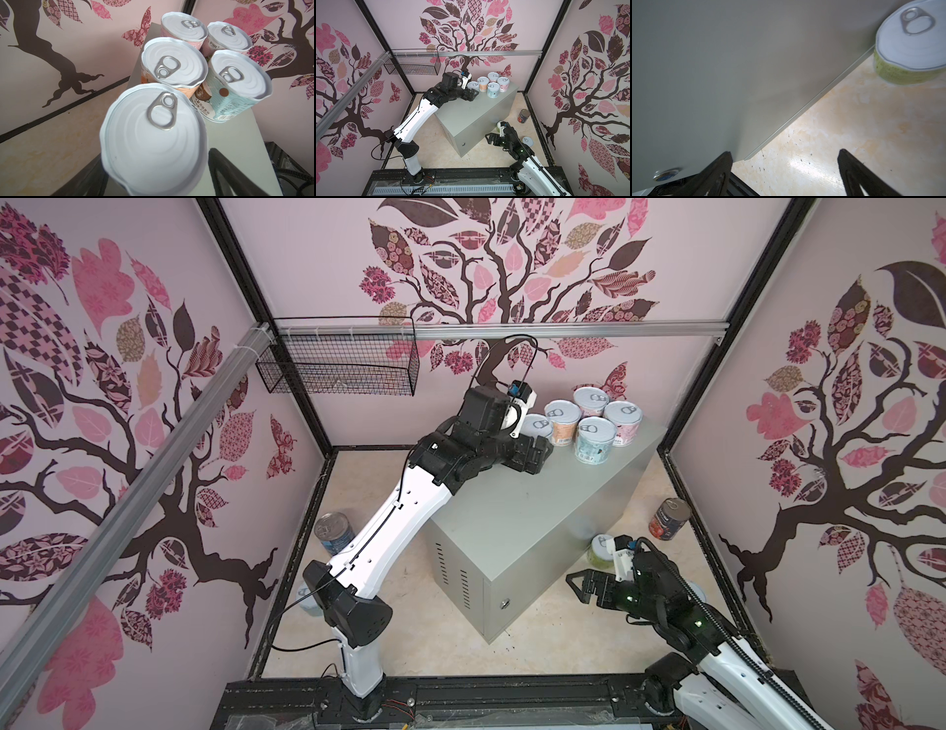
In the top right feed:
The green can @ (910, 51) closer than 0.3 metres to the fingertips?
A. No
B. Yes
B.
